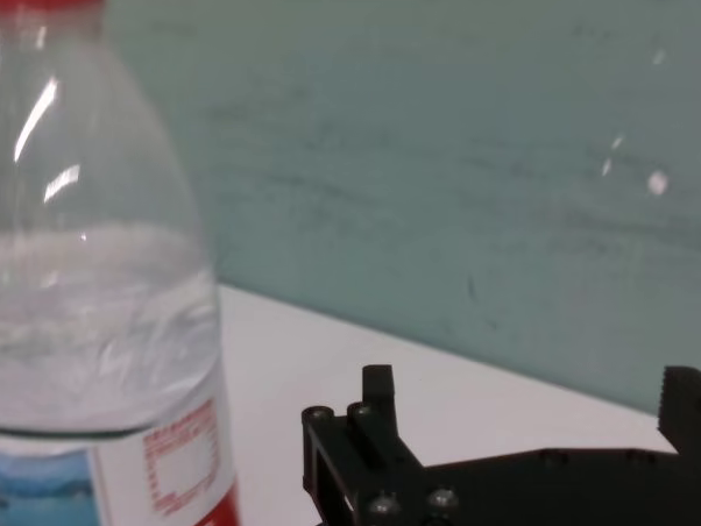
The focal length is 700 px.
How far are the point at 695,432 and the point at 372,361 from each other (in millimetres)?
309

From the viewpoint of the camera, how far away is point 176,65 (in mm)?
588

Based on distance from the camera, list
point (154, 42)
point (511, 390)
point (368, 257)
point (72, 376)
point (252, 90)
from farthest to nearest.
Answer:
point (154, 42) → point (252, 90) → point (368, 257) → point (511, 390) → point (72, 376)

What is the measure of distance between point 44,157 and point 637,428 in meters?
0.32

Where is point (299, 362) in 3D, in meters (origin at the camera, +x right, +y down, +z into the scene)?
(-0.033, 0.066, 0.464)

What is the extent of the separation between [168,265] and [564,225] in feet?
0.92

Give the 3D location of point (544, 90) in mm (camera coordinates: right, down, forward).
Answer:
(103, -92, 378)

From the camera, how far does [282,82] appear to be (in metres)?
0.51

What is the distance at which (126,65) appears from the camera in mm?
640

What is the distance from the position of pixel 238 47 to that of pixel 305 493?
341 mm

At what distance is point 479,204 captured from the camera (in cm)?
42.4

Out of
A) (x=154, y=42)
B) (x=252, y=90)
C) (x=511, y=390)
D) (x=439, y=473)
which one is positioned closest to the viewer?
(x=439, y=473)

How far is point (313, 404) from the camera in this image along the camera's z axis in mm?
411

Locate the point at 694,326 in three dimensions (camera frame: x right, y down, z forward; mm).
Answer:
(174, 32, 356)

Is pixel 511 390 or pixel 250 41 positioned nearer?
pixel 511 390

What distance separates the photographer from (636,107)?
0.35 meters

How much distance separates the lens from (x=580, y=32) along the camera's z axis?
357mm

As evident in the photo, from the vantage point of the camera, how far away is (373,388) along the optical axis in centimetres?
16.3

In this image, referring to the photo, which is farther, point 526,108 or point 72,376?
point 526,108

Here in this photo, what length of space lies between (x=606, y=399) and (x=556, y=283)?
72 mm

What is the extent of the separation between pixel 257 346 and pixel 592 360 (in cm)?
22.3

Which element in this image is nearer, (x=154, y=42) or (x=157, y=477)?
(x=157, y=477)

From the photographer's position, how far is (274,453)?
365 millimetres
